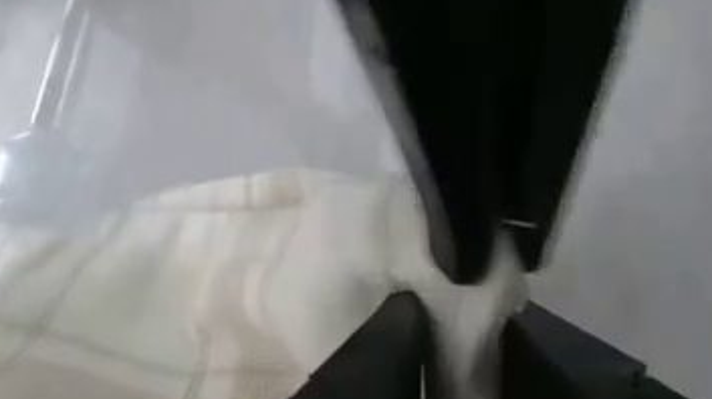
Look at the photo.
How far back from the lens is point column 337, row 317?
A: 6.3 inches
B: 4.3 inches
Answer: A
If you measured straight from point column 166, row 168 to the cloth near column 105, row 333 with a ruler, what would you get?
A: 2.1 inches
B: 1.4 inches
C: 0.9 inches
Answer: A
Camera-wise, the cloth near column 105, row 333 or point column 267, row 71, which is closer?
A: point column 267, row 71
B: the cloth near column 105, row 333
Answer: B
